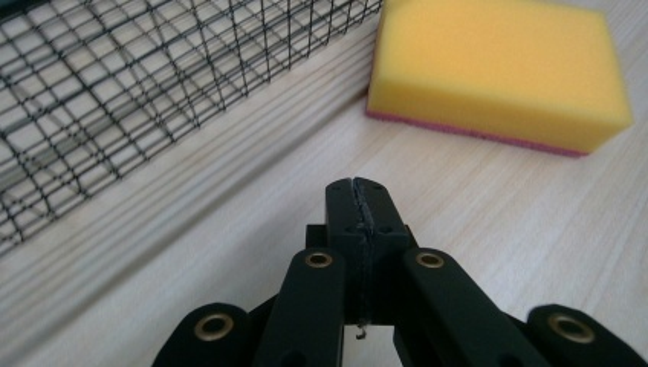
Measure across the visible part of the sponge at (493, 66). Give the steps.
Real size: about 11.1 cm
Opposite edges: (376, 46), (625, 90)
Size in the image = sqrt((625 - 376)^2 + (90 - 46)^2) = 253 px
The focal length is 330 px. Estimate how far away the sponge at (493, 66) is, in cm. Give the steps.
Distance = focal length * real size / size in the image = 330 * 11.1 / 253 = 14.5 cm
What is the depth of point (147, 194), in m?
0.138
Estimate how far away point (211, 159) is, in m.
0.146
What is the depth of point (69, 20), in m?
0.172
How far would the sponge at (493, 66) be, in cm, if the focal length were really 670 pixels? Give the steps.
Distance = focal length * real size / size in the image = 670 * 11.1 / 253 = 29.4 cm
